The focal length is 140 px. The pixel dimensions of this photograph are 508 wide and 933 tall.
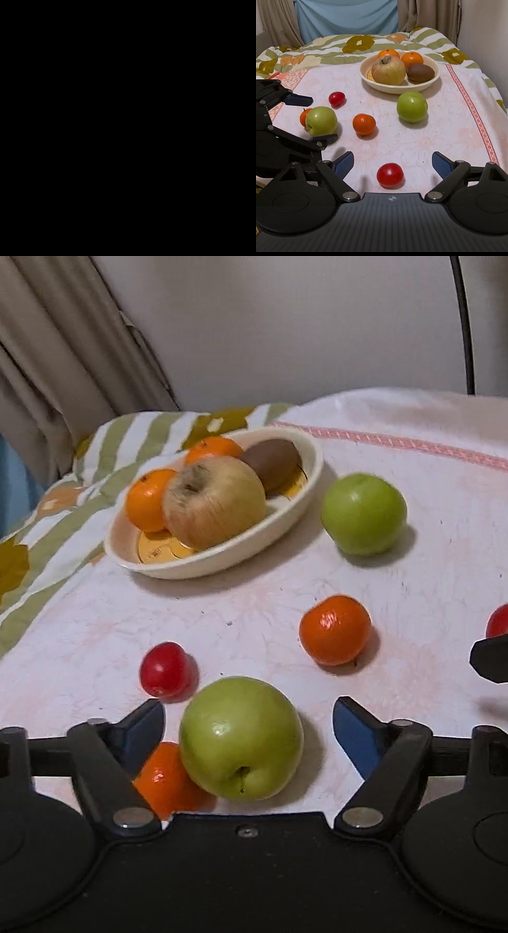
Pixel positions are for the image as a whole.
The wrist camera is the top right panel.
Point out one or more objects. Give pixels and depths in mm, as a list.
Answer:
- bowl (437,75): 284 mm
- tomato (390,175): 168 mm

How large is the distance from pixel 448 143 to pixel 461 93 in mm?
155

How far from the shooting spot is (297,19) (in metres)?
1.108

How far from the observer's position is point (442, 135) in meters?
0.227

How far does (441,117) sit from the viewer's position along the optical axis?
0.829 ft

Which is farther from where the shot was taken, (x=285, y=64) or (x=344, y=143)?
(x=285, y=64)

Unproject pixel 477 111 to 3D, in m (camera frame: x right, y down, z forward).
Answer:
(0.201, -0.029, 0.255)

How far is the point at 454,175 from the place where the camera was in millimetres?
75

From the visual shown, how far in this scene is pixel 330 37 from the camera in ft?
3.594

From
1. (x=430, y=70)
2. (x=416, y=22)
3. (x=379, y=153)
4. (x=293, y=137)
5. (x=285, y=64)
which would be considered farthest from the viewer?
(x=416, y=22)

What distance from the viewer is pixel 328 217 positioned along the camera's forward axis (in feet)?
0.137

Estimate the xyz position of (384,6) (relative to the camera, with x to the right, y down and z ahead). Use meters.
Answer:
(0.006, -1.232, 1.118)

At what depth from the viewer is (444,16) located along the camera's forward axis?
101.5 cm

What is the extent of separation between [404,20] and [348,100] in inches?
49.22

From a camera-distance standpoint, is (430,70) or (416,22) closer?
(430,70)

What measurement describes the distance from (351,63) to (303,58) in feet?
1.546

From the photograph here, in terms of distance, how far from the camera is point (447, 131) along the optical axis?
231mm

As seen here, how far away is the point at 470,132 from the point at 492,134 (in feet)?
0.161
